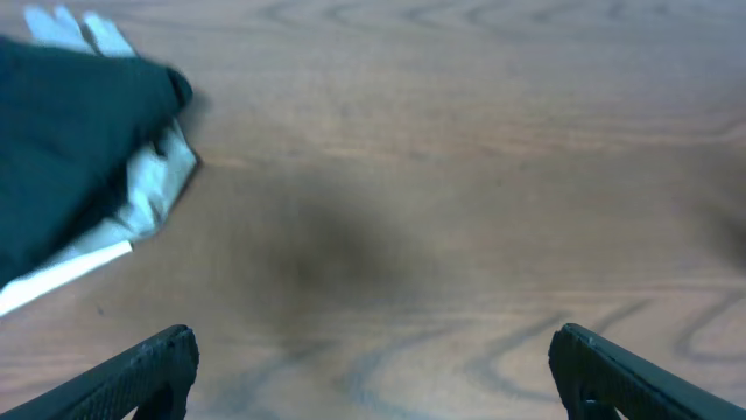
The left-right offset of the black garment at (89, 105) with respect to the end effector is 21.5 centimeters left.
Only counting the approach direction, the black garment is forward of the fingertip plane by 21.5 centimeters.
